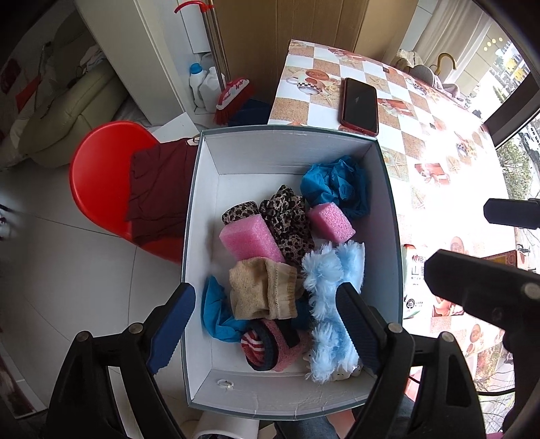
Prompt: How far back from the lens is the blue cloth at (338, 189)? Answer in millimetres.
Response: 232

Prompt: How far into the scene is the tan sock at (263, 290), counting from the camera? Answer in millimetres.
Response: 192

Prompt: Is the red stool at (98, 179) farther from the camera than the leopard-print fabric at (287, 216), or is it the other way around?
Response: red stool

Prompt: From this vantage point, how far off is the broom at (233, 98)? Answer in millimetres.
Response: 789

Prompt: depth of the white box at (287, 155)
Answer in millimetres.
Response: 253

